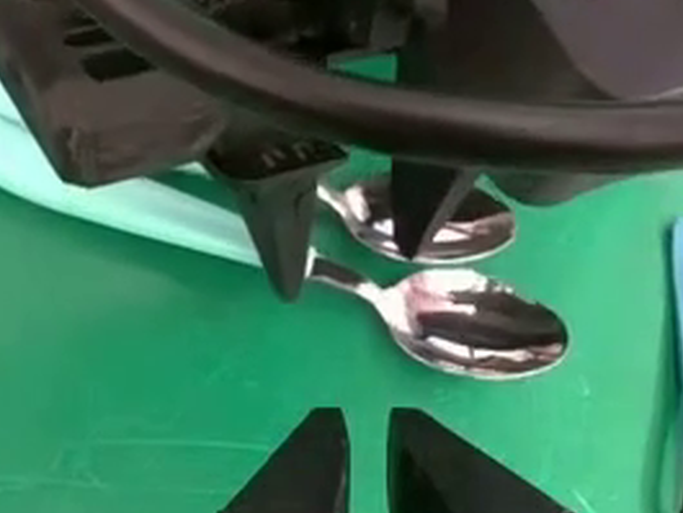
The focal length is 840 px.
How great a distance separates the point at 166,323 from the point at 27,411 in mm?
46

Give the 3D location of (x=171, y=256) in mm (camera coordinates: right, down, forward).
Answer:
(-51, 0, 252)

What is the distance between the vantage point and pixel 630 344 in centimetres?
30.0

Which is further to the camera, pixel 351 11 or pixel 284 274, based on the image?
pixel 284 274

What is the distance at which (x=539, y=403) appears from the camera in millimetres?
273

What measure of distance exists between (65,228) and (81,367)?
0.147 feet

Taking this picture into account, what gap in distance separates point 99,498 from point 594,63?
15.5 centimetres

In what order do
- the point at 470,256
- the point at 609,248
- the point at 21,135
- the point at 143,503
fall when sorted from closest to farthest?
the point at 143,503
the point at 21,135
the point at 470,256
the point at 609,248

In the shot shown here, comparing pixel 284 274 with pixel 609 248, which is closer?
pixel 284 274

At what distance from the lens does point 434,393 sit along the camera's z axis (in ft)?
0.855

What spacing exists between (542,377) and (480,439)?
0.116ft

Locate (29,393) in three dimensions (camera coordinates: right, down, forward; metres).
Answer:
(-0.082, 0.036, 0.216)

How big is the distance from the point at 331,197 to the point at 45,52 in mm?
145

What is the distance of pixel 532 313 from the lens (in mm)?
268

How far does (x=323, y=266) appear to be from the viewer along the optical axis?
267 millimetres

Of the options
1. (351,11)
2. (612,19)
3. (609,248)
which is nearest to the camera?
(612,19)

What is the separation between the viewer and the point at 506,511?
0.076 meters

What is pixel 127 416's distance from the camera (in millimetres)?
222

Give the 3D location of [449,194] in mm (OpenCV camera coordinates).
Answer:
(31, -18, 246)

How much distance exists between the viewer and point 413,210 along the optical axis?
260 mm

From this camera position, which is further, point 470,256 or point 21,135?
point 470,256

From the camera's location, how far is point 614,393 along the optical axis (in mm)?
286

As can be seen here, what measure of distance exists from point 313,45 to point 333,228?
0.107 metres
